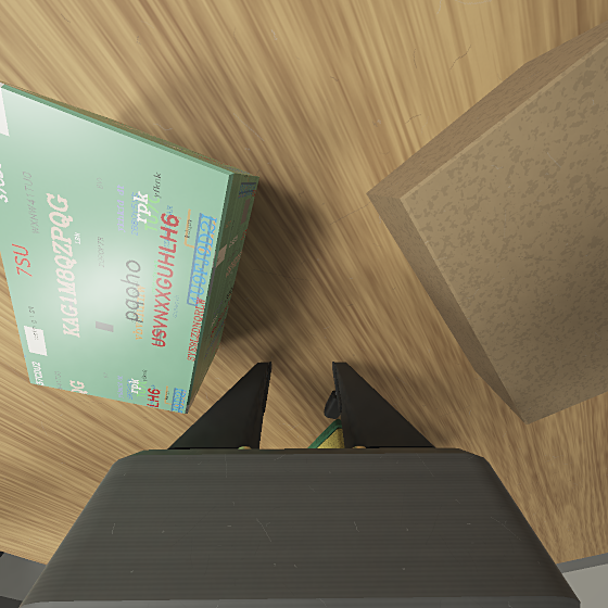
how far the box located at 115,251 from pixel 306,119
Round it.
About 8cm
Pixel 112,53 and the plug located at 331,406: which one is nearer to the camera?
Pixel 112,53
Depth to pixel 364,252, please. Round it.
About 11cm
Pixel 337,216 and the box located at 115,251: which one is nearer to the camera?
The box located at 115,251
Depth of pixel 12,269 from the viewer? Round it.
About 6cm
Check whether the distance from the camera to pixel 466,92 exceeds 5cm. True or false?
True
